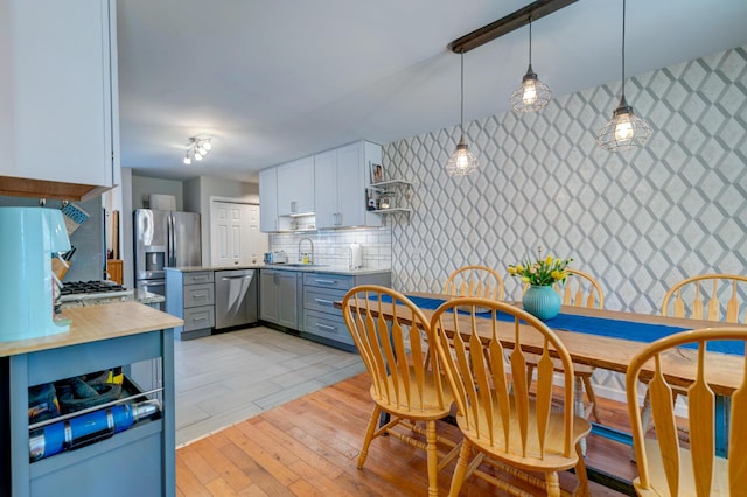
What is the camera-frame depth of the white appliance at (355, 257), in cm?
415.2
